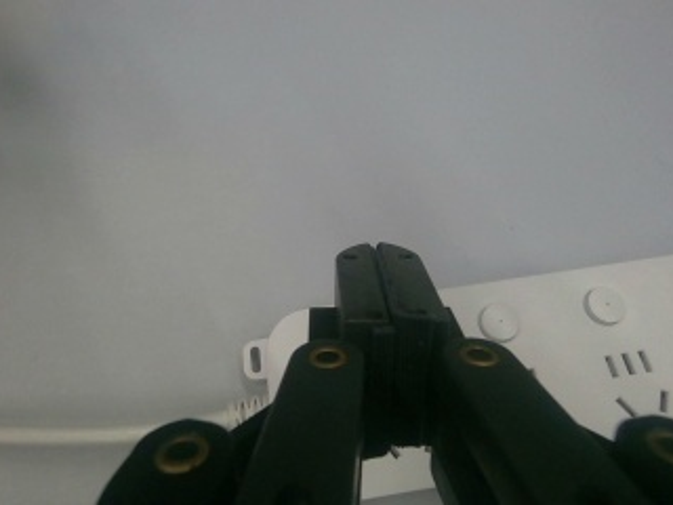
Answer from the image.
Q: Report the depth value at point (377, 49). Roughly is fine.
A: 0.27 m
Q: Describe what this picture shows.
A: A black robot gripper with its fingers closed is in front of a white power strip with a white cord, on a plain pale grey surface.
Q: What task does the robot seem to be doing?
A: Possibly reaching for a power strip.
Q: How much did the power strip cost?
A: Can't tell from the photo.
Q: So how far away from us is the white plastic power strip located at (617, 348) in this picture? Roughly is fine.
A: 0.17 m
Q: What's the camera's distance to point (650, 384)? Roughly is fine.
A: 0.16 m
